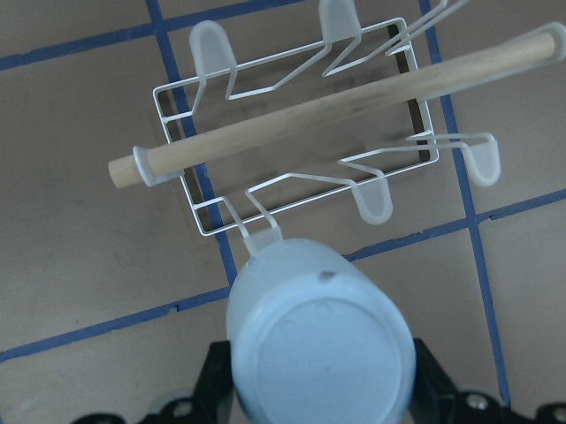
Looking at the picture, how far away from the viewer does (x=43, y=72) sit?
1.123 feet

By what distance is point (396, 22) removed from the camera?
14.61 inches

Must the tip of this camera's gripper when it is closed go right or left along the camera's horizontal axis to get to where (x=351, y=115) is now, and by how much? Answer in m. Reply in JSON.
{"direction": "right", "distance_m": 0.021}

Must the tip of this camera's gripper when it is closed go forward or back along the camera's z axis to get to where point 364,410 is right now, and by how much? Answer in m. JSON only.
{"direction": "back", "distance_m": 0.031}

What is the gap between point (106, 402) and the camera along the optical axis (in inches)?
14.97

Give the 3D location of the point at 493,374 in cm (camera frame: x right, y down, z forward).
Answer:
(21.7, 17.5, 43.0)

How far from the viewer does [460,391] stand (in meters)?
0.12

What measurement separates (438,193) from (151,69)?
0.946 ft

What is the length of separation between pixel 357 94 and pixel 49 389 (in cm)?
37.7

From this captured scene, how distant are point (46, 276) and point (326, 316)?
324mm

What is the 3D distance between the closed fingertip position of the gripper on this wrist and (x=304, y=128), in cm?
10.9

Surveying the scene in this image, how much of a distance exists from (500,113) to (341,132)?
0.16 m

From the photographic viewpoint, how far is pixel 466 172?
0.40 metres

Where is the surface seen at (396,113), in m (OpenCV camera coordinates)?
(0.102, -0.090, 0.385)

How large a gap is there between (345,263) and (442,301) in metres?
0.30

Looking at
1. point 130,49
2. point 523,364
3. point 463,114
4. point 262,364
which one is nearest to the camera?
point 262,364

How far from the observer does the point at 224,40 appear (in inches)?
8.19

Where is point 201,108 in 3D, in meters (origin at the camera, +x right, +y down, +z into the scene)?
(-0.077, -0.090, 0.361)

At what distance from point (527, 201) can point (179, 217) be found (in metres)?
0.34

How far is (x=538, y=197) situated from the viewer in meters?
0.41

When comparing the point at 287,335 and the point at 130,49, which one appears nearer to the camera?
the point at 287,335

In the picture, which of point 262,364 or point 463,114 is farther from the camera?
point 463,114

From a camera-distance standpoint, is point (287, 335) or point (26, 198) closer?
point (287, 335)

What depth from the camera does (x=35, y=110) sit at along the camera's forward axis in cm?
34.5

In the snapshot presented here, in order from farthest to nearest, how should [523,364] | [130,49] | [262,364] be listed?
[523,364] > [130,49] > [262,364]

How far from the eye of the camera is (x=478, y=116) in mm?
396

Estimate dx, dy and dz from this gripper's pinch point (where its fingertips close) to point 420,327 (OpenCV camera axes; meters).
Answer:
(0.123, 0.059, 0.253)
